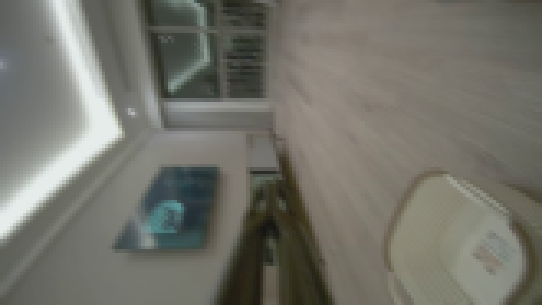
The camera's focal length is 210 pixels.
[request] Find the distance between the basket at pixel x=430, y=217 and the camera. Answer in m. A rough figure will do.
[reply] 0.5m
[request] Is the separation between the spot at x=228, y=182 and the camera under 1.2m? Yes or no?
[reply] no
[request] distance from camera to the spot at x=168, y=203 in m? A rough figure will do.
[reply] 2.1m
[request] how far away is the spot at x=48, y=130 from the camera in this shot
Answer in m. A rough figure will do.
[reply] 2.2m
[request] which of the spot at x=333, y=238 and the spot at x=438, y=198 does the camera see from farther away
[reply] the spot at x=333, y=238
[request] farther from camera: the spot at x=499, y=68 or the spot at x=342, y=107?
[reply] the spot at x=342, y=107
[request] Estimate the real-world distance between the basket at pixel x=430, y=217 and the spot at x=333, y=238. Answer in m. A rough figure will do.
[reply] 0.9m
